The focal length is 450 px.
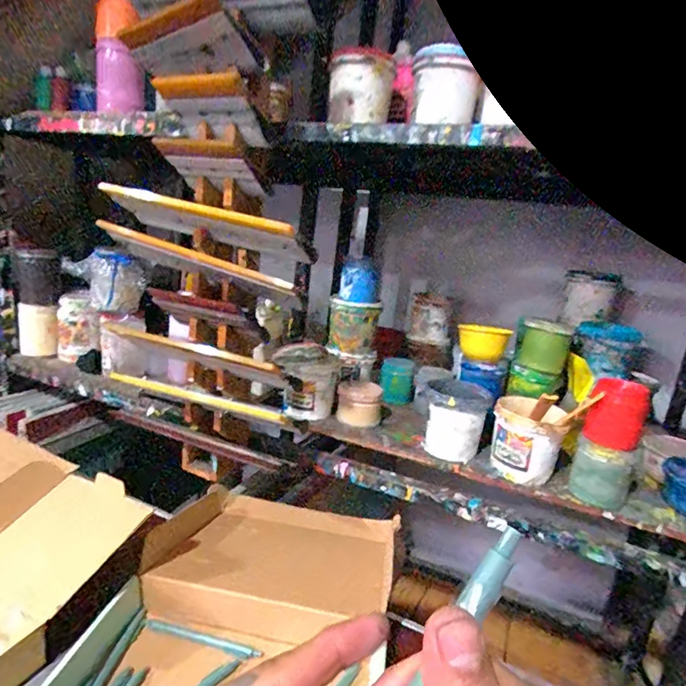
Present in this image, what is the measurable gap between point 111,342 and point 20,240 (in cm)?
35.1

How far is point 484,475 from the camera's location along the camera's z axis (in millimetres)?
819

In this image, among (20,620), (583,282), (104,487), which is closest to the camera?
(20,620)

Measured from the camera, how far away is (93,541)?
0.572 metres

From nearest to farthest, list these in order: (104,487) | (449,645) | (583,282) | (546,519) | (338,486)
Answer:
(449,645) < (104,487) < (546,519) < (338,486) < (583,282)

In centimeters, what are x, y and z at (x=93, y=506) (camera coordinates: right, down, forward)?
(-33.0, 21.7, 59.8)

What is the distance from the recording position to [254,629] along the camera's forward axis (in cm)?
53.0

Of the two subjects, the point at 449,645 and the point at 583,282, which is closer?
the point at 449,645

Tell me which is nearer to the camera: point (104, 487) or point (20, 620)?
point (20, 620)

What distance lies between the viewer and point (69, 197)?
3.346ft

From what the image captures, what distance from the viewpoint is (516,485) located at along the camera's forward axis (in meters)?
0.790

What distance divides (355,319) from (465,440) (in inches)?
13.88

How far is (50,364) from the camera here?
1.123 metres

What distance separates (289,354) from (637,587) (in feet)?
2.303

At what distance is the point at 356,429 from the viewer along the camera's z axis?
3.068 ft

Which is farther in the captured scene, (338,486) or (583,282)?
(583,282)

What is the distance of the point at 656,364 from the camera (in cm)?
111.0

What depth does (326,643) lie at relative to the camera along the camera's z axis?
0.177 m

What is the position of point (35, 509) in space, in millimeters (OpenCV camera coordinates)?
(-400, 216, 587)

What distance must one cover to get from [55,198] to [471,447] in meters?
1.046

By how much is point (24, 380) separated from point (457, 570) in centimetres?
108.9

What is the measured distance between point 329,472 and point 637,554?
490 mm

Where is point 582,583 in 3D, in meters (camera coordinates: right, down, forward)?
(0.354, 0.356, 0.668)
